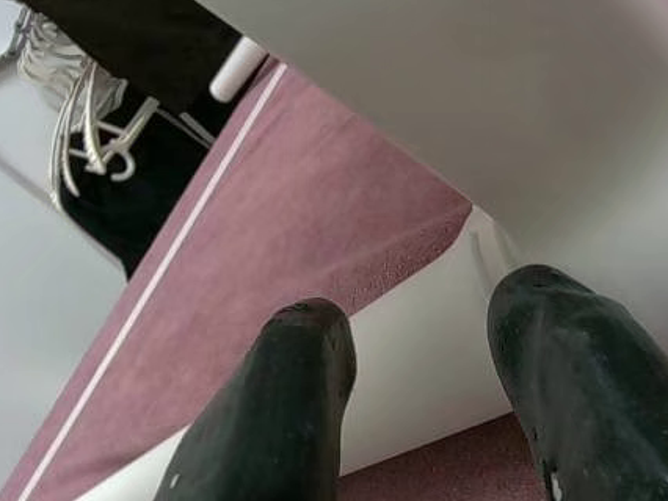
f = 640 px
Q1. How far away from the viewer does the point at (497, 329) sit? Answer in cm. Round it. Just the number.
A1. 9

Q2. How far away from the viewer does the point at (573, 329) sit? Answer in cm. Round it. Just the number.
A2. 7

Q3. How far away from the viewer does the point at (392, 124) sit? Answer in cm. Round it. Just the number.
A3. 9

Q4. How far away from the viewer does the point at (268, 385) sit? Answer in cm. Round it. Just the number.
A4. 7

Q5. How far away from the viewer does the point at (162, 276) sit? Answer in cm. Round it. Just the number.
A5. 53

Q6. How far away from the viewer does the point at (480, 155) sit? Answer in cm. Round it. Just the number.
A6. 9

